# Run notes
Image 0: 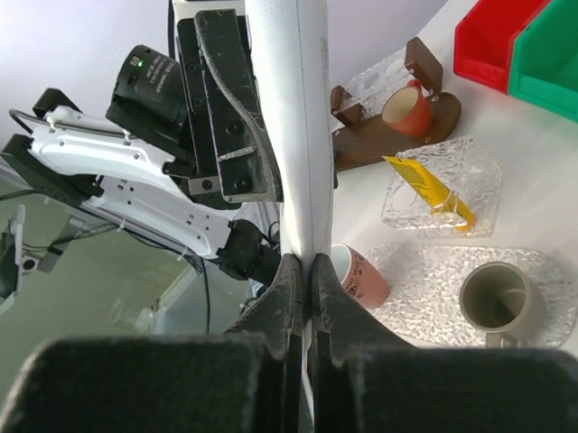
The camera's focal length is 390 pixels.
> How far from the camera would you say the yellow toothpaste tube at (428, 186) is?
391 mm.
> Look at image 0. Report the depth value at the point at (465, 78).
546 mm.
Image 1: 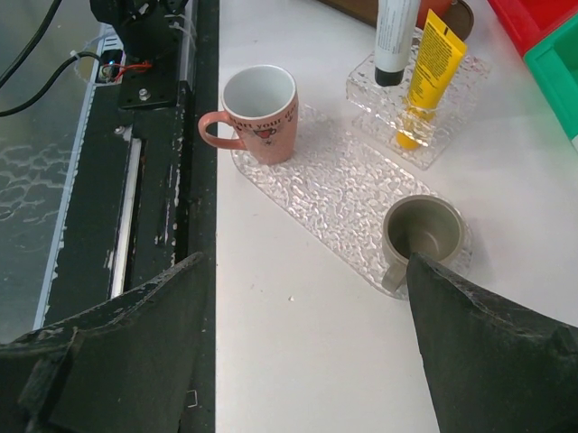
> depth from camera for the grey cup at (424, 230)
350 mm.
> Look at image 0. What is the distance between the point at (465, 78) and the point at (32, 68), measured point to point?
750 mm.
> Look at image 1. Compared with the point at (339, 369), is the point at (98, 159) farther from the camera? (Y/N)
Y.
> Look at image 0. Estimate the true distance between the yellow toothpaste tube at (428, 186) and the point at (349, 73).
516 mm.
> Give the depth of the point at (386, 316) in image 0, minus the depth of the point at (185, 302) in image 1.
369 mm.
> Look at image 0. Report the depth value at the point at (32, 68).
735 mm.
